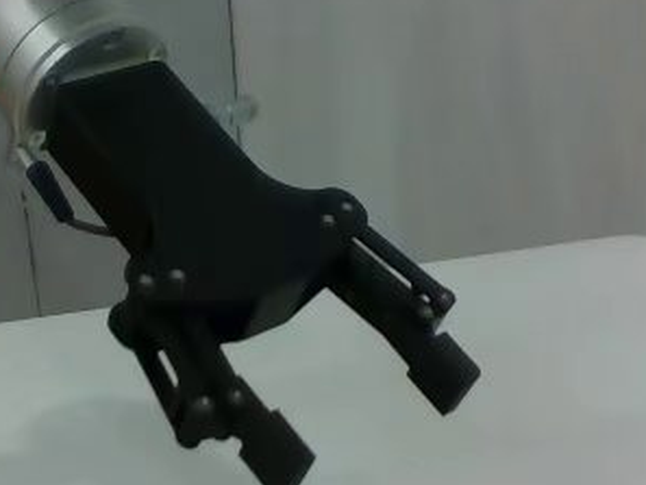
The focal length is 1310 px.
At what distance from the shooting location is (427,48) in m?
1.494

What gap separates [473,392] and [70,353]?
22.2cm

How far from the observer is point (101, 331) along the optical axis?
74.8 cm

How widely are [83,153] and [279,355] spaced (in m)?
0.306

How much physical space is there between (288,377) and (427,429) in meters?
0.086

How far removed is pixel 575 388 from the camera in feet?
2.207

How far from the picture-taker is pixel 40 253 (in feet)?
6.430

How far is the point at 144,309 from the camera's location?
0.397m

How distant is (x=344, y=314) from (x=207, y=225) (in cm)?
35.4

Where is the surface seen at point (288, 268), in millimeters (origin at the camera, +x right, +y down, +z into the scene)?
(-11, 8, 412)

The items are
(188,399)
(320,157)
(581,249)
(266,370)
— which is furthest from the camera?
(320,157)

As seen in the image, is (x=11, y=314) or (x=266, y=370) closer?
(x=266, y=370)

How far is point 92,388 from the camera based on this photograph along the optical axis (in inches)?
26.78

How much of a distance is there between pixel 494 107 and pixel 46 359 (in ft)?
2.488

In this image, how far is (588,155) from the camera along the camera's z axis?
1.222m

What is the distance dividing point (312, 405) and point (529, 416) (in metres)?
0.105

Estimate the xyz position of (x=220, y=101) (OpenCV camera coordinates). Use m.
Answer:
(-0.163, -0.226, 2.113)

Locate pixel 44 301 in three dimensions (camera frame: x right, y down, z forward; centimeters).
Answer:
(-42.6, 8.9, 199.1)

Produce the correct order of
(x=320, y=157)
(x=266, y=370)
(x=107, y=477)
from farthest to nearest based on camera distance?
(x=320, y=157)
(x=266, y=370)
(x=107, y=477)

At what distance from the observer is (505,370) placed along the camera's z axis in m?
0.691

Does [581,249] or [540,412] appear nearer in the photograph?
[540,412]

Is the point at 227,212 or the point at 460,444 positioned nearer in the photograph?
the point at 227,212

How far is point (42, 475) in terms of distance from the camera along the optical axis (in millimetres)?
599
